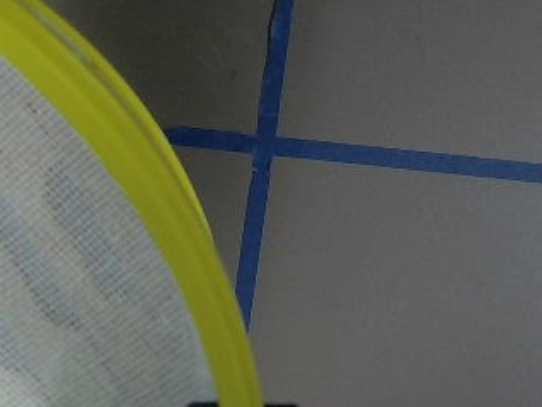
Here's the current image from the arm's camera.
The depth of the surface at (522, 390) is 0.45 meters.
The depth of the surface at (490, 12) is 0.39 meters.
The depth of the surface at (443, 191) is 0.41 meters.
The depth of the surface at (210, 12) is 0.37 meters.
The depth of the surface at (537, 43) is 0.39 meters.
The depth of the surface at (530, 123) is 0.40 meters.
